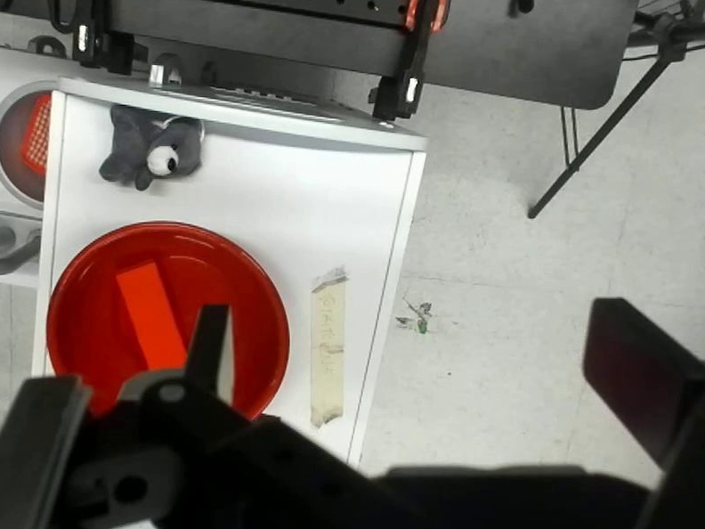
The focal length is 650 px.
The door seen at 256,119 sits thirty-eight centimetres from the camera.
The sink seen at 8,151 sits eighty centimetres from the camera.
The red bowl seen at 251,312 sits forty-four centimetres from the camera.
The point at 462,371 sits one hundred forty-two centimetres from the camera.
The point at 200,182 sits forty-four centimetres from the camera.
The point at 227,301 sits forty-six centimetres from the camera.
